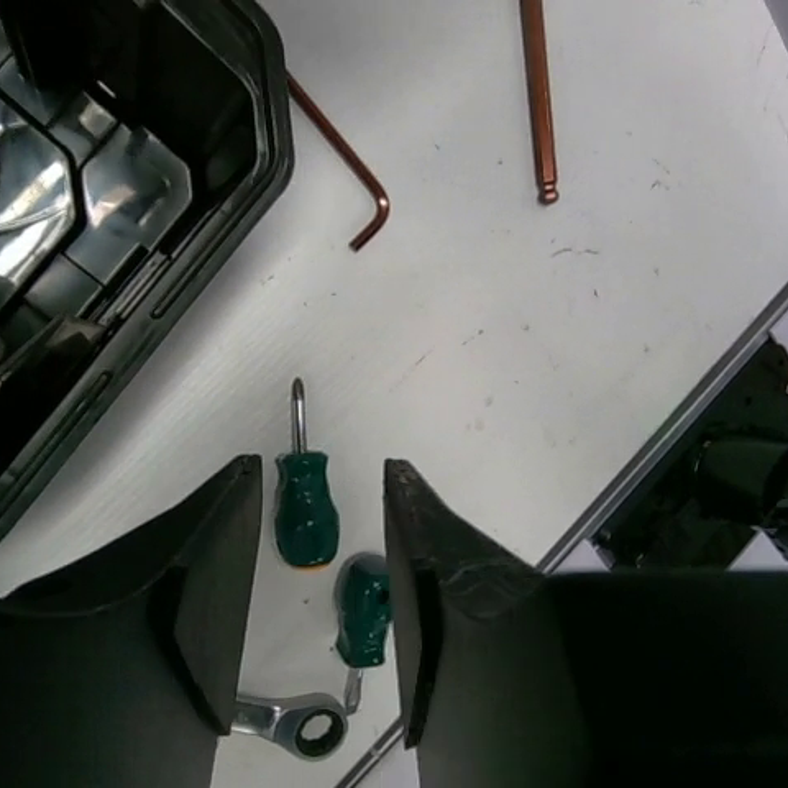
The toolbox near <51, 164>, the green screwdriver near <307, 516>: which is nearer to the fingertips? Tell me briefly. The green screwdriver sits closer.
